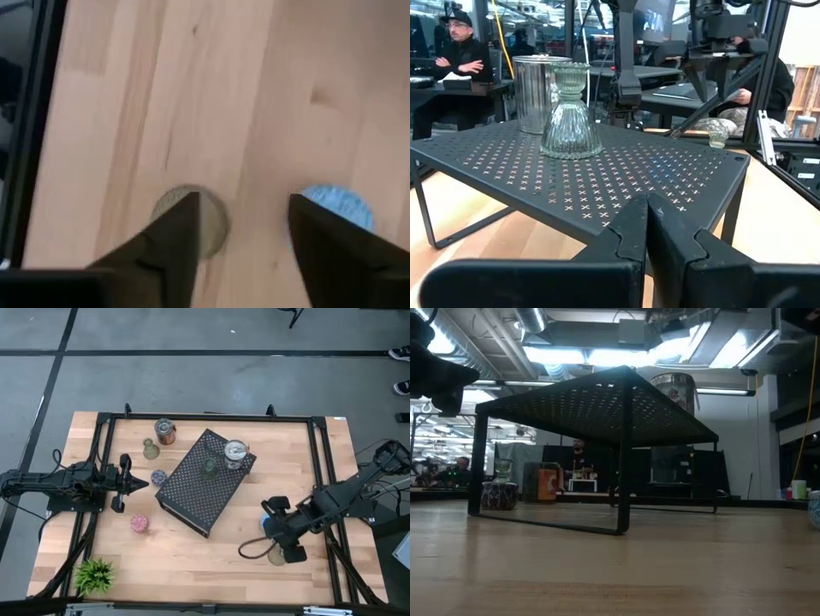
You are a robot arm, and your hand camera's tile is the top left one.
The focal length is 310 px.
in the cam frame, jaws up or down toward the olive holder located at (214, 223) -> Down.
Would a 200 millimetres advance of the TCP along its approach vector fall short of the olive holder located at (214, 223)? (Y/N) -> N.
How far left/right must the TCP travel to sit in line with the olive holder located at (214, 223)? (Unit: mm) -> 16 millimetres to the left.
